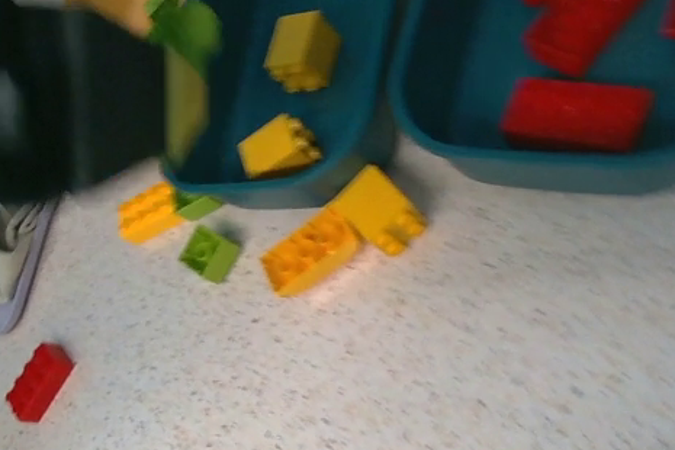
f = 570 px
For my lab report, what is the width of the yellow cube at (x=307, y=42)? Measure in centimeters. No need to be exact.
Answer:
5
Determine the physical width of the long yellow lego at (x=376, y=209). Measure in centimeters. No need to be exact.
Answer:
3
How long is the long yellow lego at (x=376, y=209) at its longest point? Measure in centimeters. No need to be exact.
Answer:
5
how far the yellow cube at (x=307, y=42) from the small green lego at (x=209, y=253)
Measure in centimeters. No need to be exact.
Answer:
16
